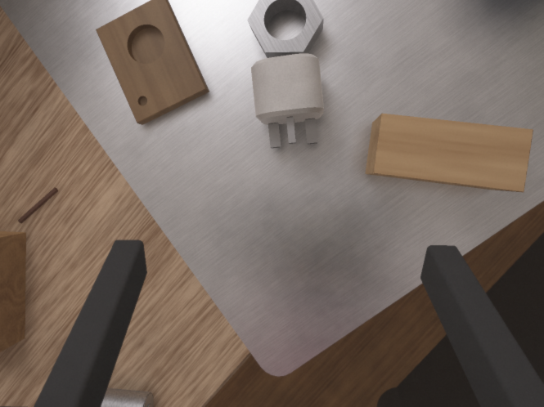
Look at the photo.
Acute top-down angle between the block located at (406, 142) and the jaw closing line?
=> 7°
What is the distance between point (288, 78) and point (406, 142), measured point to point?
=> 7.0 centimeters
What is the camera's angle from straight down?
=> 6°
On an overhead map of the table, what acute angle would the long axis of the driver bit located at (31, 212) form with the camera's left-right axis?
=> 39°
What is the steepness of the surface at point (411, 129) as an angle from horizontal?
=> 0°
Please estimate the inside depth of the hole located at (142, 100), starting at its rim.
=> 0.4 centimeters
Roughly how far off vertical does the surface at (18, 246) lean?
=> 0°
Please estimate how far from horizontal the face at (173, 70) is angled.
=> 0°
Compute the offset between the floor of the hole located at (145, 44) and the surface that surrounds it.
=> 0.7 centimeters
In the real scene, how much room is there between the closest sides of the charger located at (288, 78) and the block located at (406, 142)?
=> 3.0 centimeters
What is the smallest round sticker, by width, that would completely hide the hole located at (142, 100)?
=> 0.6 centimeters
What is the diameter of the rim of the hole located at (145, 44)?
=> 2.5 centimeters
